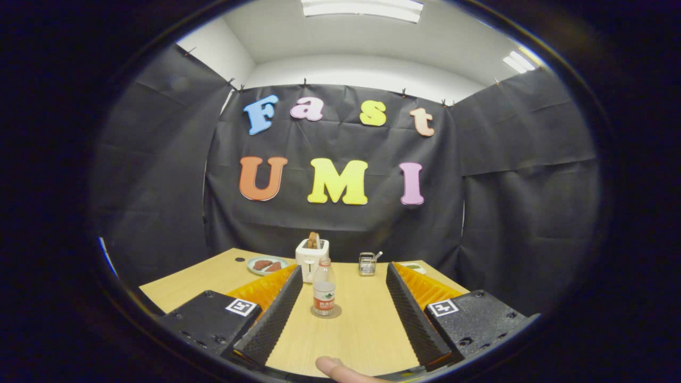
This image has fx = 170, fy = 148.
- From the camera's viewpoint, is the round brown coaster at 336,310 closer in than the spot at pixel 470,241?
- yes
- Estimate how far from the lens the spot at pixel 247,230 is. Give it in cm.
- Its depth is about 90.7 cm.
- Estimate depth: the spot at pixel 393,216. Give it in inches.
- 38.9 in.
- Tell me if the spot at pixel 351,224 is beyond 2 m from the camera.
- no
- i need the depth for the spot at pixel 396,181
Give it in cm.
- It's 101.4 cm away.
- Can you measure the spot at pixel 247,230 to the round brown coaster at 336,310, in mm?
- I get 768 mm.
